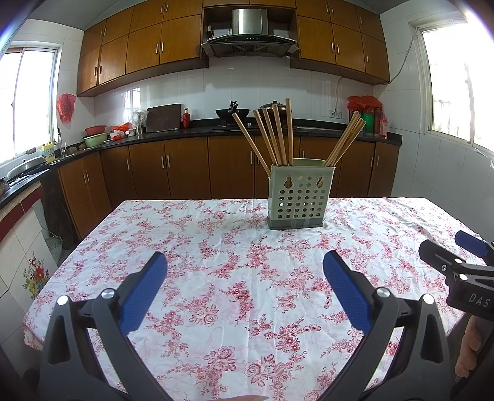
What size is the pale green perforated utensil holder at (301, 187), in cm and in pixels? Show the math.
Actual size ≈ 15.4 cm
Edge pixels: (298, 228), (303, 158)
Size in the image = √((303 − 298)² + (228 − 158)²) = 70 px
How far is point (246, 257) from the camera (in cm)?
32.4
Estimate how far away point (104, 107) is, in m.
1.724
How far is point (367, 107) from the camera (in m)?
1.580
